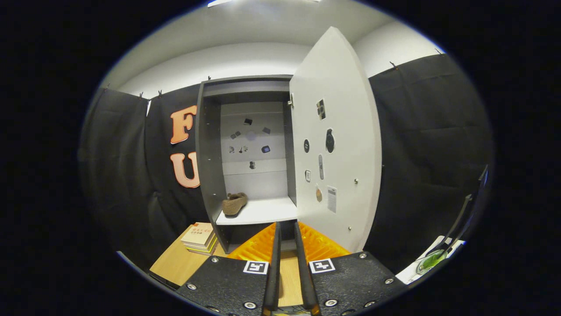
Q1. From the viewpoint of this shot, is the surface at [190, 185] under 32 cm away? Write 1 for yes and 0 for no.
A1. 0

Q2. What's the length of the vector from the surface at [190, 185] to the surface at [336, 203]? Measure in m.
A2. about 0.903 m

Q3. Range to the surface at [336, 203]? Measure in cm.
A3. about 22.0 cm

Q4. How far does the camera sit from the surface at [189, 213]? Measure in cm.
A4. about 80.2 cm

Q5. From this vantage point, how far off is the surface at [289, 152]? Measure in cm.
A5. about 70.0 cm

